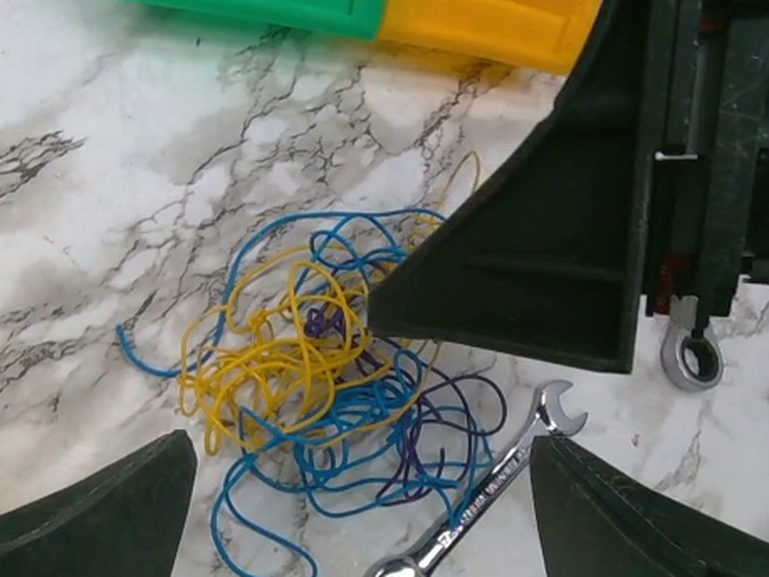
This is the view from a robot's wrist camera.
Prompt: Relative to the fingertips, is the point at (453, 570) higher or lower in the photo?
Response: The point at (453, 570) is lower in the photo.

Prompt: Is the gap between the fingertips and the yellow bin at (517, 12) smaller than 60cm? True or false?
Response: true

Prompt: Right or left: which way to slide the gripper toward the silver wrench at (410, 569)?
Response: Right, judging by the image.

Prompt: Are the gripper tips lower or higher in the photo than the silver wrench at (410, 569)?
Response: In the photo, the gripper tips appear higher than the silver wrench at (410, 569).

